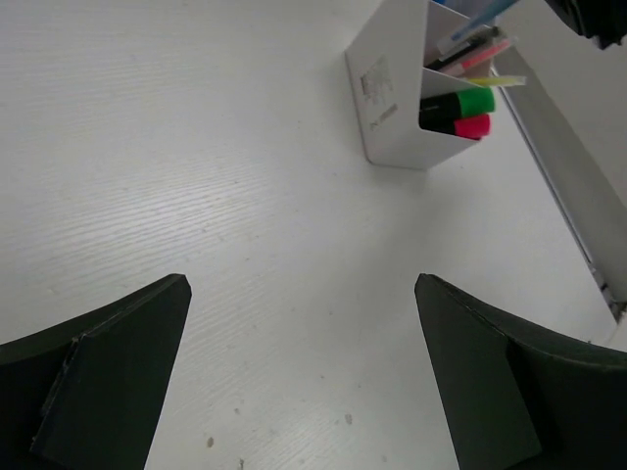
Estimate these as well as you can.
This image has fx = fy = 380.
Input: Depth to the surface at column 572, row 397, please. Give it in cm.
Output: about 6.0 cm
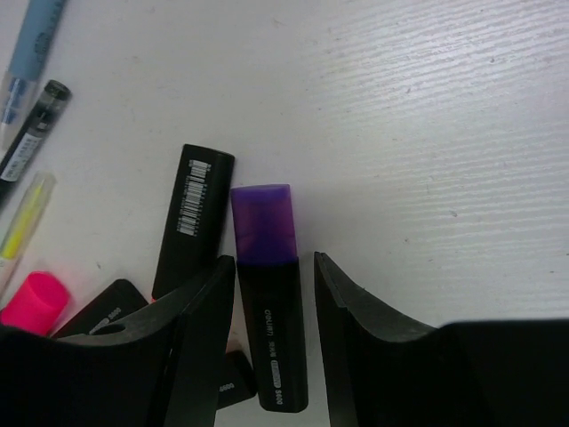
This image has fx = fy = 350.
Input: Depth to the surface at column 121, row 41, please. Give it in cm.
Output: about 16.1 cm
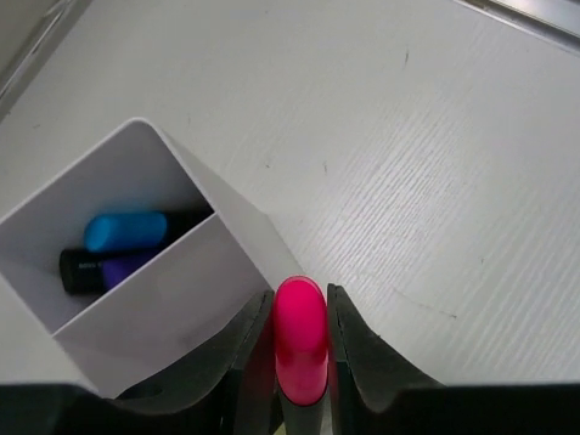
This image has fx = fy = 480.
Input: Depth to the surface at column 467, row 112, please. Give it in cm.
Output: about 30.2 cm
